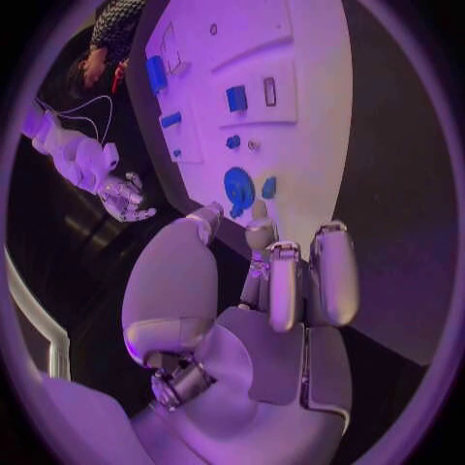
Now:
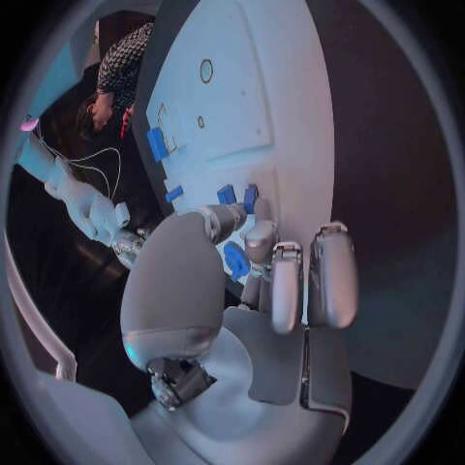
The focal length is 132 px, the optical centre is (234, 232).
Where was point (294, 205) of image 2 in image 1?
[313, 101]
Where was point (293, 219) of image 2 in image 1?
[311, 117]
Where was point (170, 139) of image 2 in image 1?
[173, 57]
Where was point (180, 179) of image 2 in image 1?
[179, 105]
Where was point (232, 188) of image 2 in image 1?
[242, 89]
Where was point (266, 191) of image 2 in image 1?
[283, 86]
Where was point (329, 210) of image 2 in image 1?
[350, 107]
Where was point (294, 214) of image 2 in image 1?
[312, 112]
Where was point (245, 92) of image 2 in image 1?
out of view
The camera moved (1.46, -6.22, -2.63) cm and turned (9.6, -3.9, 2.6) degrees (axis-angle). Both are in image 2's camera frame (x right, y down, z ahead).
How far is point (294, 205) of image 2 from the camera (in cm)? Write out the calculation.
Same point in image 1: (313, 101)
Lens distortion: too large to triangulate
Depth by eye ≈ 12.0 cm
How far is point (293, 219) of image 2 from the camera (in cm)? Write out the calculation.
Same point in image 1: (311, 117)
Lens distortion: too large to triangulate
Depth by eye ≈ 12.8 cm
